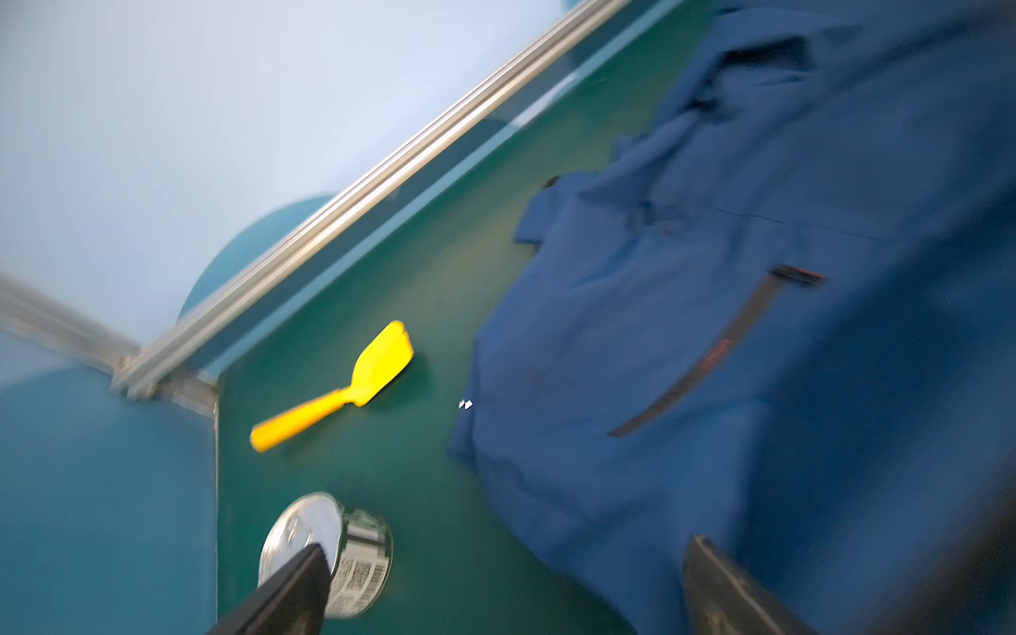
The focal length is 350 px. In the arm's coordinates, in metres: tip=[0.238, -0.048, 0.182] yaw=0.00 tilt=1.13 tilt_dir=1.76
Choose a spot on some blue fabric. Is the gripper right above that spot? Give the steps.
Blue fabric: pixel (827, 153)
Spot straight below the gripper: (600, 593)
Offset right in the picture ≈ 0.209 m
Offset up in the picture ≈ 0.235 m
Picture right, in the arm's axes = (cos(yaw), sin(yaw)) = (cos(0.00), sin(0.00)) = (1.000, 0.000)
Picture up, in the arm's axes = (-sin(yaw), cos(yaw)) = (0.000, 1.000)
Move = offset right × picture right + offset up × picture up = 0.209 × (1.000, 0.000) + 0.235 × (0.000, 1.000) = (0.209, 0.235) m
New position = tip + move = (0.238, -0.048) + (0.209, 0.235) = (0.447, 0.187) m
Length of the move = √(0.209² + 0.235²) = 0.314 m
Lined up (within 0.02 m)? 0.314 ≥ 0.02, so no
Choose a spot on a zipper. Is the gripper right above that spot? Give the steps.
Zipper: pixel (785, 274)
Spot straight below the gripper: (600, 593)
Offset right in the picture ≈ 0.156 m
Offset up in the picture ≈ 0.159 m
Picture right, in the arm's axes = (cos(yaw), sin(yaw)) = (cos(0.00), sin(0.00)) = (1.000, 0.000)
Picture up, in the arm's axes = (-sin(yaw), cos(yaw)) = (0.000, 1.000)
Move = offset right × picture right + offset up × picture up = 0.156 × (1.000, 0.000) + 0.159 × (0.000, 1.000) = (0.156, 0.159) m
New position = tip + move = (0.238, -0.048) + (0.156, 0.159) = (0.394, 0.111) m
Length of the move = √(0.156² + 0.159²) = 0.223 m
Lined up (within 0.02 m)? 0.223 ≥ 0.02, so no
